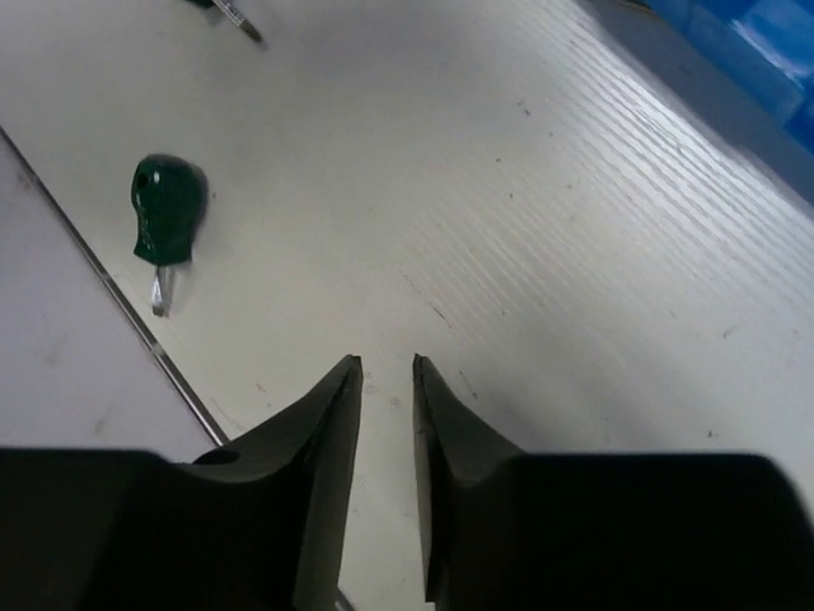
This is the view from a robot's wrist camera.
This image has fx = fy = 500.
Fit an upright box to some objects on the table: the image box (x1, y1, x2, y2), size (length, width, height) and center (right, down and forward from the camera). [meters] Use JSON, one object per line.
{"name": "green screwdriver", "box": [131, 154, 206, 317], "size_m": [0.096, 0.025, 0.032], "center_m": [-0.138, -0.036, 0.283]}

